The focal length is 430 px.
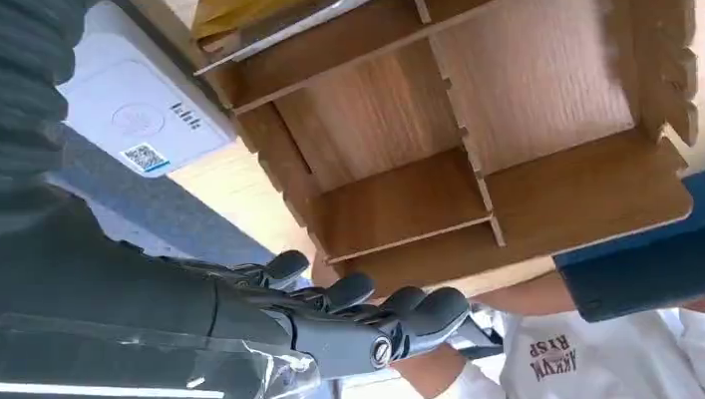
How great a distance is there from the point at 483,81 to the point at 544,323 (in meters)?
0.687

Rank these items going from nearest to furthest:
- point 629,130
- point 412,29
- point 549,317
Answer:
point 412,29
point 629,130
point 549,317

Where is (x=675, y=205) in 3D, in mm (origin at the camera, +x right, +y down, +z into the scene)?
(174, 3, 229)

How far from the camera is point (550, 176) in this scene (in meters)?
0.267

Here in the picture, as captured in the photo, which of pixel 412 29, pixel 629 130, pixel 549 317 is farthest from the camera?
pixel 549 317

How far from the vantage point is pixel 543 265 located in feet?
2.028

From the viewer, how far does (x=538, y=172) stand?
0.271 m

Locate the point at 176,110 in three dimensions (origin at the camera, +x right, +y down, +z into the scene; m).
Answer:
(-0.113, -0.058, 0.277)

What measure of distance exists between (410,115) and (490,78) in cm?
5.0

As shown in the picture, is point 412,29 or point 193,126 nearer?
point 412,29

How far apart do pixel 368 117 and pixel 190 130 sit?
0.123 m

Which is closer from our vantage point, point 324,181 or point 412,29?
point 412,29

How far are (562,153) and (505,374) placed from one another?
0.644 m

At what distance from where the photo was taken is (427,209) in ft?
0.840

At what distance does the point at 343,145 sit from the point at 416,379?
58.8 cm

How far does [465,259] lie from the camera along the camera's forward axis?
261 mm

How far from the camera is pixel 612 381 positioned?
2.356 ft

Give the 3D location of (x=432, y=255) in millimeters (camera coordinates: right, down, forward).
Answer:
(50, 35, 271)

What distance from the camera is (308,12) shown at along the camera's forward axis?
17.8 centimetres

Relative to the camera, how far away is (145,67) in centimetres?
24.9

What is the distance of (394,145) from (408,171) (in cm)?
1.9

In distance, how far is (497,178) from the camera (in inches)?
11.06

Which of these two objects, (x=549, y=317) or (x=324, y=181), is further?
(x=549, y=317)
